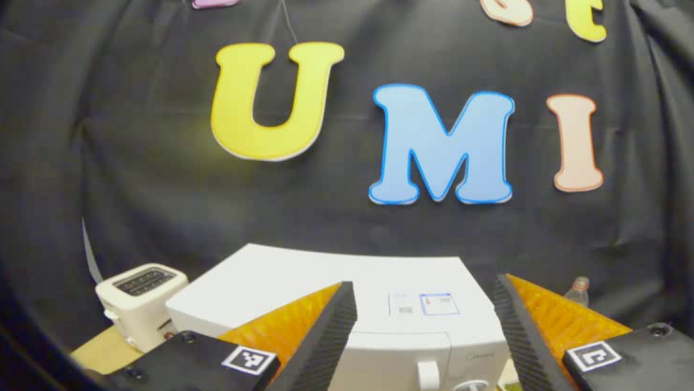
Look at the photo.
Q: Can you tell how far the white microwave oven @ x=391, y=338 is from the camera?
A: Estimated at 0.313 m.
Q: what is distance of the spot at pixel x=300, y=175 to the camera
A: It's roughly 0.710 m from the lens.
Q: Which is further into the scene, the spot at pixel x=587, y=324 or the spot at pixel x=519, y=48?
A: It would be the spot at pixel x=519, y=48.
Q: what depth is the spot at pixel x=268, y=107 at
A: Close to 0.704 m.
